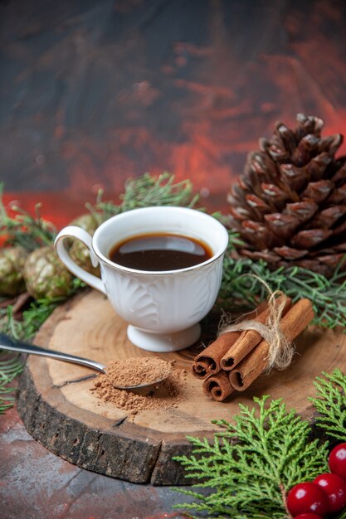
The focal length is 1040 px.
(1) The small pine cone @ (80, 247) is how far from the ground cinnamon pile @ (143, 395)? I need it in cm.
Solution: That's roughly 15.2 cm.
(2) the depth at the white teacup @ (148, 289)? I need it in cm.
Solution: The depth is 63.2 cm.
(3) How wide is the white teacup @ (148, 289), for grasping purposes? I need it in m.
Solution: My estimate is 0.083 m.
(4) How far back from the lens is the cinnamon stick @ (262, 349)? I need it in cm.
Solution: I'd say 63.2 cm.
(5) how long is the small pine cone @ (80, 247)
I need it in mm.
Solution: I'd say 39 mm.
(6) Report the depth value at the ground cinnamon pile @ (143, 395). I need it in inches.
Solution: Around 24.8 in.
